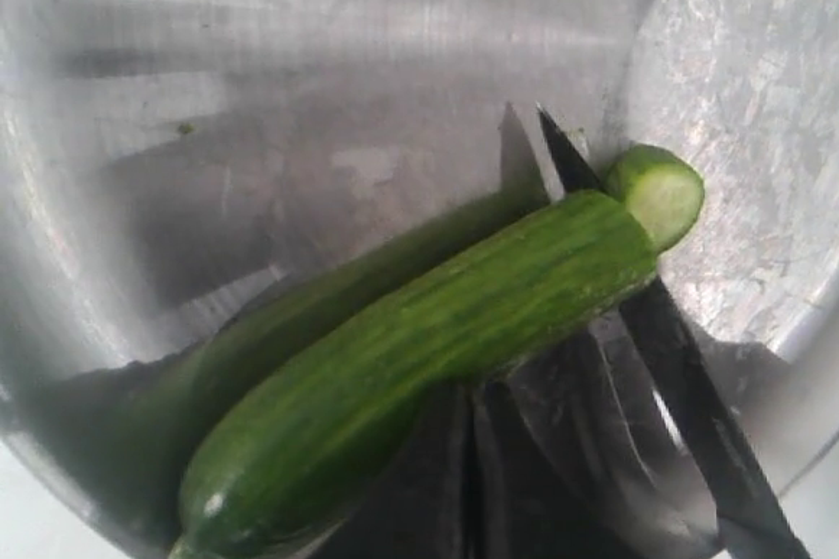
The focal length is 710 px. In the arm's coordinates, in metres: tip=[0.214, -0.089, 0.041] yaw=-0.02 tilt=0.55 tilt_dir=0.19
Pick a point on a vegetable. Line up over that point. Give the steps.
Vegetable: at (432, 357)
Spot straight below the gripper: (399, 376)
Error right in the image ≈ -0.007 m (measured in the arm's xy plane; from this camera angle, the point appears right of the landing spot)
Error up in the image ≈ 0.016 m
Image right, in the arm's axes = (cos(yaw), sin(yaw)) = (cos(-0.02), sin(-0.02)) = (1.000, -0.020)
Image up, in the arm's axes = (-sin(yaw), cos(yaw)) = (0.020, 1.000)
Move = error right × image right + error up × image up = -0.007 × (1.000, -0.020) + 0.016 × (0.020, 1.000) = (-0.007, 0.016) m
New position = tip + move = (0.214, -0.089) + (-0.007, 0.016) = (0.207, -0.073) m
Length of the move = √((-0.007)² + 0.016²) = 0.017 m
Already lined up (within 0.02 m)? 0.017 < 0.02, so yes
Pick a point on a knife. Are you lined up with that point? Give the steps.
Knife: at (679, 363)
Spot straight below the gripper: (399, 376)
Error right in the image ≈ 0.057 m
Error up in the image ≈ -0.002 m
Image right, in the arm's axes = (cos(yaw), sin(yaw)) = (cos(-0.02), sin(-0.02)) = (1.000, -0.020)
Image up, in the arm's axes = (-sin(yaw), cos(yaw)) = (0.020, 1.000)
Move = error right × image right + error up × image up = 0.057 × (1.000, -0.020) + (-0.002) × (0.020, 1.000) = (0.057, -0.003) m
New position = tip + move = (0.214, -0.089) + (0.057, -0.003) = (0.271, -0.092) m
Length of the move = √(0.057² + (-0.003)²) = 0.057 m
Lined up (within 0.02 m)? 0.057 ≥ 0.02, so no
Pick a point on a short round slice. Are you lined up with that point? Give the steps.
Short round slice: at (657, 191)
Spot straight below the gripper: (399, 376)
Error right in the image ≈ 0.053 m
Error up in the image ≈ 0.035 m
Image right, in the arm's axes = (cos(yaw), sin(yaw)) = (cos(-0.02), sin(-0.02)) = (1.000, -0.020)
Image up, in the arm's axes = (-sin(yaw), cos(yaw)) = (0.020, 1.000)
Move = error right × image right + error up × image up = 0.053 × (1.000, -0.020) + 0.035 × (0.020, 1.000) = (0.054, 0.034) m
New position = tip + move = (0.214, -0.089) + (0.054, 0.034) = (0.268, -0.055) m
Length of the move = √(0.054² + 0.034²) = 0.064 m
Lined up (within 0.02 m)? 0.064 ≥ 0.02, so no
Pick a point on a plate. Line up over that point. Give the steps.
Plate: at (780, 104)
Spot straight below the gripper: (399, 376)
Error right in the image ≈ 0.105 m
Error up in the image ≈ 0.051 m
Image right, in the arm's axes = (cos(yaw), sin(yaw)) = (cos(-0.02), sin(-0.02)) = (1.000, -0.020)
Image up, in the arm's axes = (-sin(yaw), cos(yaw)) = (0.020, 1.000)
Move = error right × image right + error up × image up = 0.105 × (1.000, -0.020) + 0.051 × (0.020, 1.000) = (0.106, 0.049) m
New position = tip + move = (0.214, -0.089) + (0.106, 0.049) = (0.320, -0.040) m
Length of the move = √(0.106² + 0.049²) = 0.117 m
Already lined up (within 0.02 m)? 0.117 ≥ 0.02, so no
